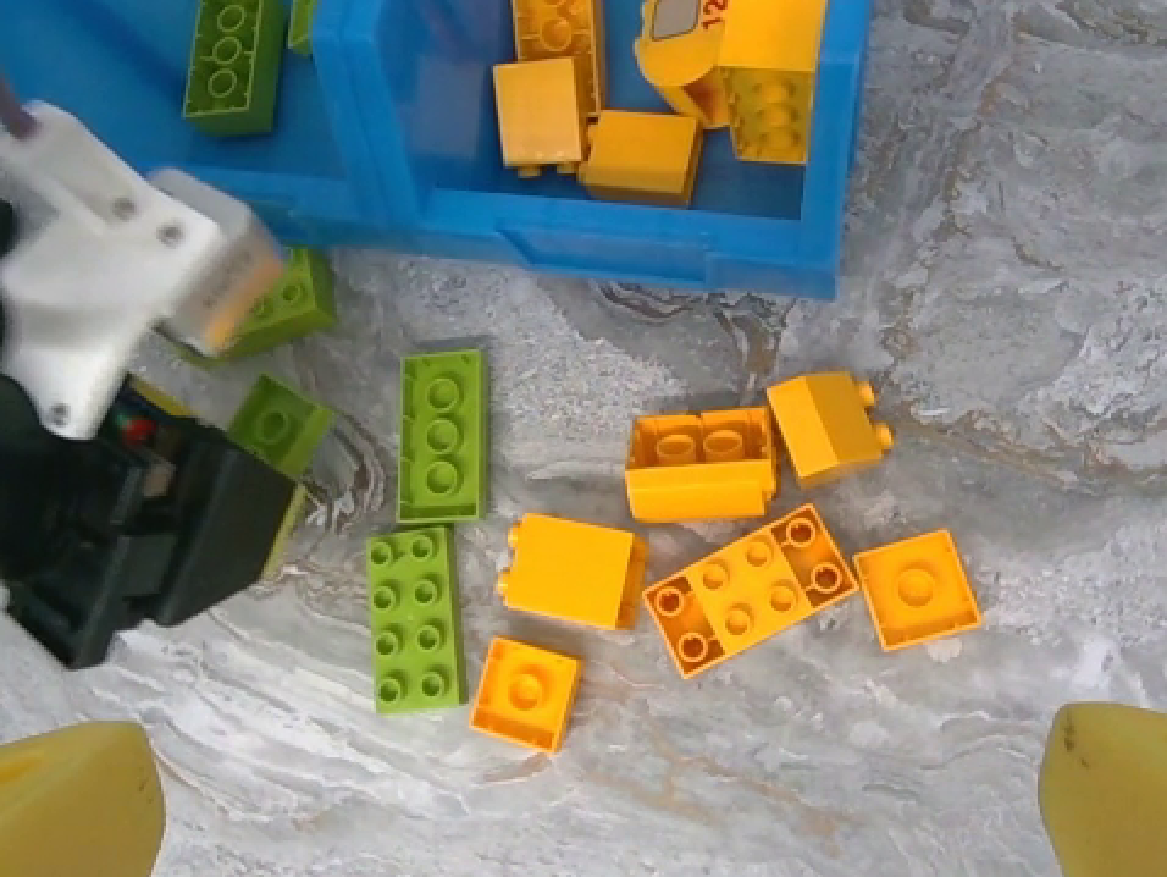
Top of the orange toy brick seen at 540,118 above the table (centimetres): 3.6
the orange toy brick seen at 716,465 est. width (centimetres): 5.0
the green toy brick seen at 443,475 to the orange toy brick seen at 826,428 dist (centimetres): 14.1
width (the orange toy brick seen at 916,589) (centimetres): 3.2
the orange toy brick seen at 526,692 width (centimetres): 3.2
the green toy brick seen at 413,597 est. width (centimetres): 3.2
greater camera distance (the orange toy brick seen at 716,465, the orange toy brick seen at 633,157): orange toy brick seen at 633,157
